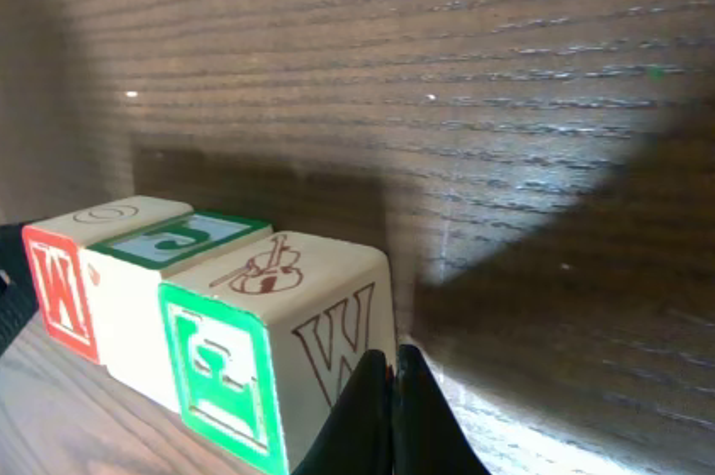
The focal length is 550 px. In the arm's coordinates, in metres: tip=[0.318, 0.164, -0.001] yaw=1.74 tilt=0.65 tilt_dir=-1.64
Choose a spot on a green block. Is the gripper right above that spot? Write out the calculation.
Green block: at (225, 365)
Where the gripper would land: (379, 395)
Error right in the image: about -0.014 m
Error up in the image: about 0.011 m
Image right, in the arm's axes = (cos(yaw), sin(yaw)) = (cos(1.74), sin(1.74)) = (-0.168, 0.986)
Image up, in the arm's axes = (-sin(yaw), cos(yaw)) = (-0.986, -0.168)
Move = error right * image right + error up * image up = -0.014 * (-0.168, 0.986) + 0.011 * (-0.986, -0.168) = (-0.008, -0.016) m
Target = tip + move = (0.318, 0.164) + (-0.008, -0.016) = (0.310, 0.148) m
Length of the move = sqrt((-0.008)^2 + (-0.016)^2) = 0.018 m
Lined up (within 0.02 m)? 0.018 < 0.02, so yes
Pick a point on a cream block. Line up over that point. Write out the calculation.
Cream block: at (133, 335)
Where the gripper would land: (379, 395)
Error right in the image: about -0.042 m
Error up in the image: about 0.006 m
Image right, in the arm's axes = (cos(yaw), sin(yaw)) = (cos(1.74), sin(1.74)) = (-0.168, 0.986)
Image up, in the arm's axes = (-sin(yaw), cos(yaw)) = (-0.986, -0.168)
Move = error right * image right + error up * image up = -0.042 * (-0.168, 0.986) + 0.006 * (-0.986, -0.168) = (0.001, -0.042) m
Target = tip + move = (0.318, 0.164) + (0.001, -0.042) = (0.319, 0.122) m
Length of the move = sqrt(0.001^2 + (-0.042)^2) = 0.042 m
Lined up before the move (within 0.02 m)? 0.042 >= 0.02, so no
